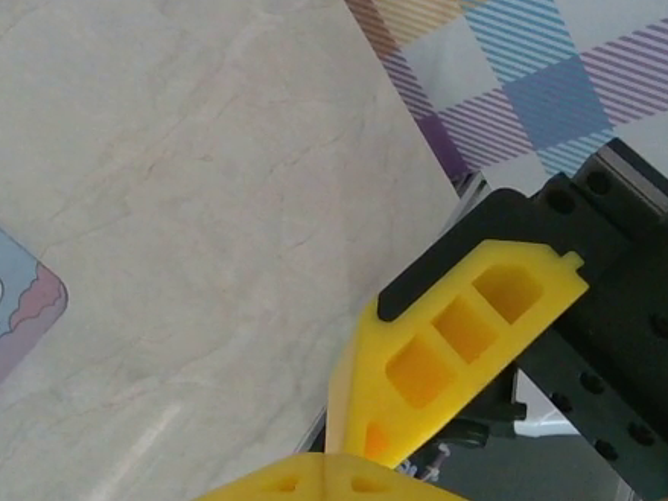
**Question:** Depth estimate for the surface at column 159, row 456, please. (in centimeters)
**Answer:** 40.7 cm.

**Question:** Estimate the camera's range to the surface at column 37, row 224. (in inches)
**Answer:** 14.8 in.

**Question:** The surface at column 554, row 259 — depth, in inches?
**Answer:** 4.7 in.

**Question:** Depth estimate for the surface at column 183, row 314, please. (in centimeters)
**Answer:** 43.8 cm.

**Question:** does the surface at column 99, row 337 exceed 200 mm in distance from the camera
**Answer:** Yes.

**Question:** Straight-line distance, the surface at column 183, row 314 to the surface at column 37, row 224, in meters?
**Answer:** 0.118 m.

